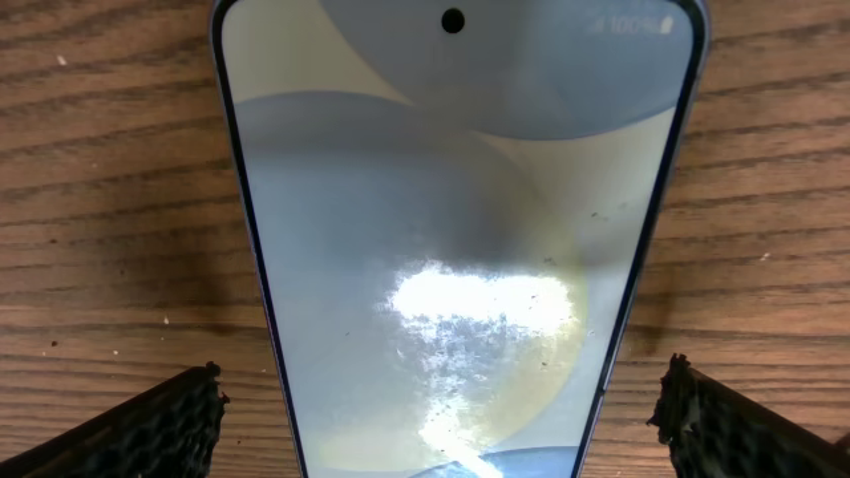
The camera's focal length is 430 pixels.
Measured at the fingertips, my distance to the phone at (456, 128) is 6 cm.
